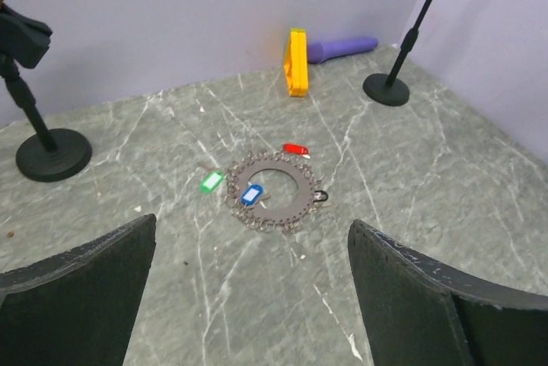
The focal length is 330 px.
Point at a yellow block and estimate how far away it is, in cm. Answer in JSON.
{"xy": [295, 61], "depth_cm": 70.1}
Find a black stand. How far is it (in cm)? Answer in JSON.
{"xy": [385, 89], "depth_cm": 75.8}
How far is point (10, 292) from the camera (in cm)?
6.5
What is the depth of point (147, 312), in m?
0.412
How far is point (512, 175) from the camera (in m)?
0.651
